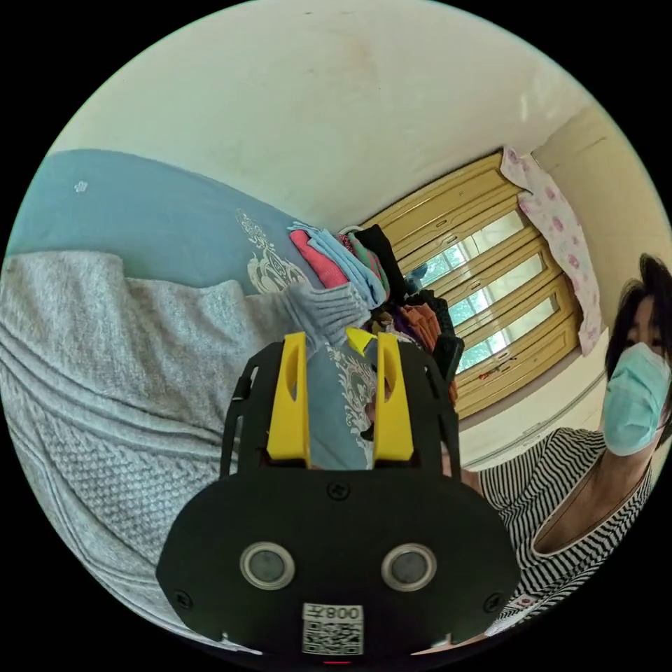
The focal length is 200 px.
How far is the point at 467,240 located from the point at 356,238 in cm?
130.4

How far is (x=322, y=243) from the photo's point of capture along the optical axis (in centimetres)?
85.5

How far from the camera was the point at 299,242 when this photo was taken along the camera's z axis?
850 mm

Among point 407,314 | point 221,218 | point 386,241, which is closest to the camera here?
point 221,218

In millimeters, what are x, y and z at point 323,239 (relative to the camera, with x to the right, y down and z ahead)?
(-72, -491, 857)

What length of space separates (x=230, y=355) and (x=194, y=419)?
0.141 metres

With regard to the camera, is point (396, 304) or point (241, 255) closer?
point (241, 255)

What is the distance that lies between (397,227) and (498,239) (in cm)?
114.1

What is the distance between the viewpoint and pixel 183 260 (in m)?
0.296

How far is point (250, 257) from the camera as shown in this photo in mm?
511

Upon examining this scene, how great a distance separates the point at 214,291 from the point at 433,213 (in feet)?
7.074

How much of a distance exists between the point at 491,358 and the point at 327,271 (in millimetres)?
2280

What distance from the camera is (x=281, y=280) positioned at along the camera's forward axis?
612 mm

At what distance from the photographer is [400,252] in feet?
6.091

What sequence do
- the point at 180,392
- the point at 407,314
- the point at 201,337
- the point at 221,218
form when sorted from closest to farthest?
the point at 180,392
the point at 201,337
the point at 221,218
the point at 407,314

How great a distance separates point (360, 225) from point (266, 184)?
1.393 m

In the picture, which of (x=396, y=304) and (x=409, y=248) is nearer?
(x=396, y=304)

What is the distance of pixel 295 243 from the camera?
86.0 cm

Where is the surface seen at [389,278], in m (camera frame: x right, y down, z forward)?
(0.372, -0.461, 1.352)

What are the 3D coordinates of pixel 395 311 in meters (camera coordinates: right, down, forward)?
(0.346, -0.185, 1.141)

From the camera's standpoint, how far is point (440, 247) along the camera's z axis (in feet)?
5.654

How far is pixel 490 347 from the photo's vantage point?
195.2 cm
